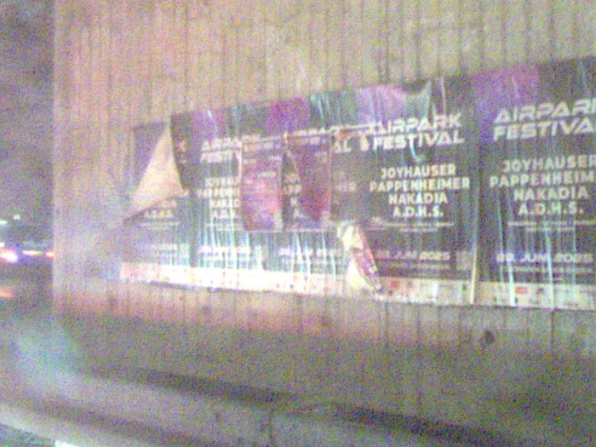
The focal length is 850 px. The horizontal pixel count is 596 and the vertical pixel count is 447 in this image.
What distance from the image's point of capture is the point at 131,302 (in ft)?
15.3

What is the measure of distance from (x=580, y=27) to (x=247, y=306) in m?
1.96

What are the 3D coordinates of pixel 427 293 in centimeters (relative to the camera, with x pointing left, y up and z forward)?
(-50, -26, 321)

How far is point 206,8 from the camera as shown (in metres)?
4.21

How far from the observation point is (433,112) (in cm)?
315

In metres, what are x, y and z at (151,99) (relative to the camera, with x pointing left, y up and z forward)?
(0.74, 0.63, 4.53)

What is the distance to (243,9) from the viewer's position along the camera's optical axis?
13.1ft

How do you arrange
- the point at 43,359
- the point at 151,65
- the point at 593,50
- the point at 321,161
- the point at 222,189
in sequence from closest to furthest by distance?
the point at 593,50, the point at 321,161, the point at 222,189, the point at 151,65, the point at 43,359

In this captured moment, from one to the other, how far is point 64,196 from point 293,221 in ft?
6.34

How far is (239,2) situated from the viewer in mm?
4065

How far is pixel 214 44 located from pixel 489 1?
5.20ft

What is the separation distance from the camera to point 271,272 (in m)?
3.84

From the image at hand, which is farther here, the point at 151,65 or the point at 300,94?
the point at 151,65

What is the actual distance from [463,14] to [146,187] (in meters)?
2.02

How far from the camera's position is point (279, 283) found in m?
3.80

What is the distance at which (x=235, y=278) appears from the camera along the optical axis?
4.04 metres

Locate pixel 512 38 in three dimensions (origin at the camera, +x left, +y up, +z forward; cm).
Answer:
(-77, 64, 296)

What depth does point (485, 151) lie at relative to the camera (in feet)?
9.98

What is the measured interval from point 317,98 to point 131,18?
155 cm

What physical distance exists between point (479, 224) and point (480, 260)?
0.13 meters

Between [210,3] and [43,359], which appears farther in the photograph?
[43,359]

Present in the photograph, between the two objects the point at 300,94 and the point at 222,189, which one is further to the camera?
the point at 222,189

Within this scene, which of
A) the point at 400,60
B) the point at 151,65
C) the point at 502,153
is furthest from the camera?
the point at 151,65
